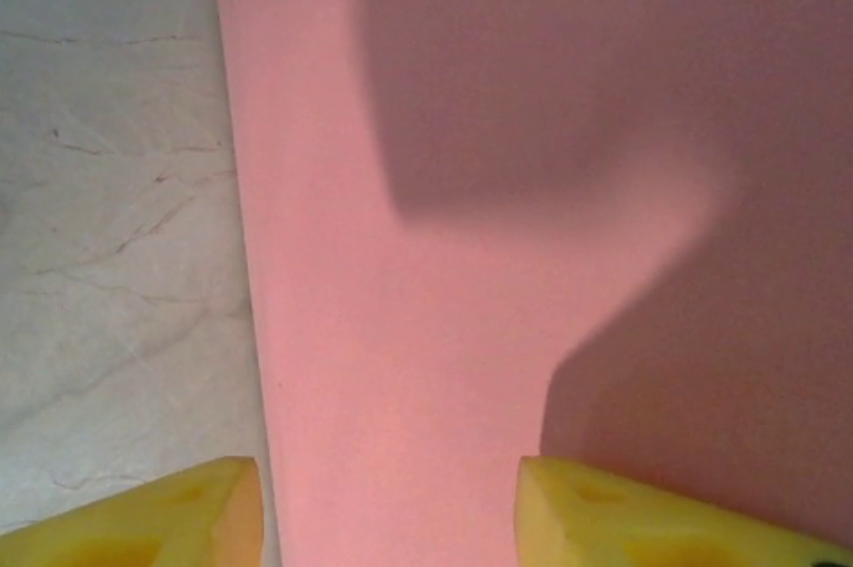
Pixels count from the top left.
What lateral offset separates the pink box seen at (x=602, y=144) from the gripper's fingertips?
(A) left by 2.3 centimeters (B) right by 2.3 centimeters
(B) right by 2.3 centimeters
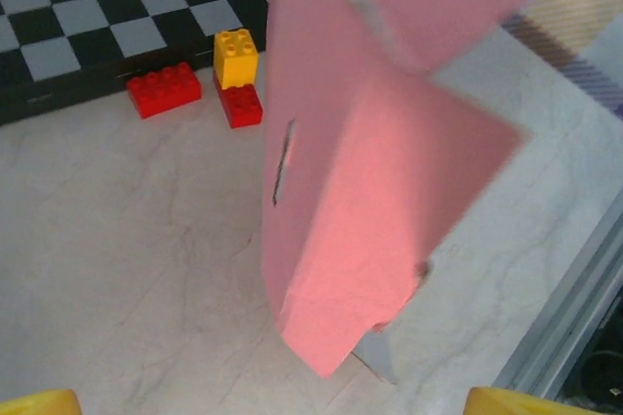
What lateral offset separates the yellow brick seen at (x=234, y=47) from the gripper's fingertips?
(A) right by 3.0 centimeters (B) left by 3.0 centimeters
(B) left by 3.0 centimeters
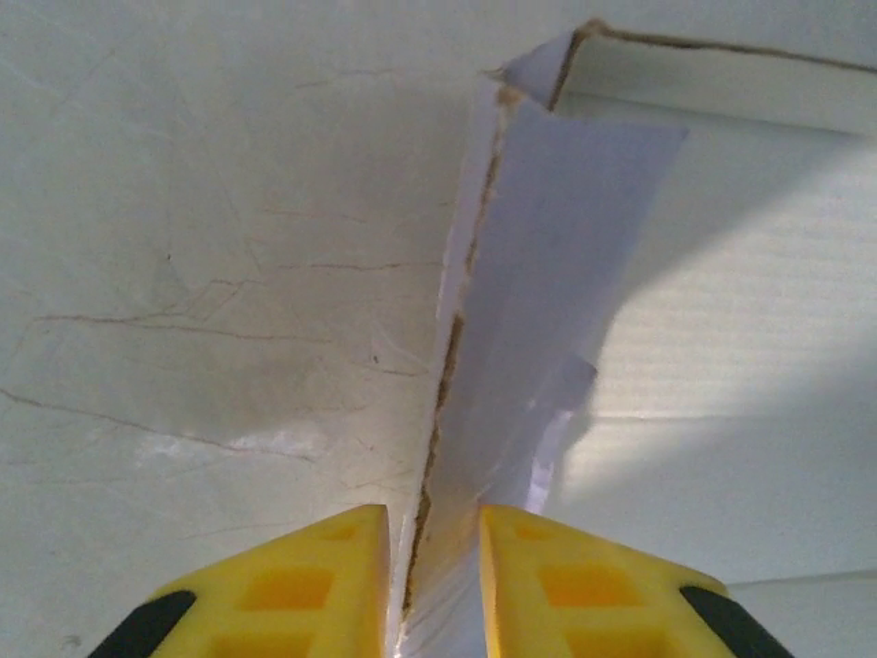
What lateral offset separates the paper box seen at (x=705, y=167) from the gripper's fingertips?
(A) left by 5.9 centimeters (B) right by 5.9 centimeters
(B) right by 5.9 centimeters
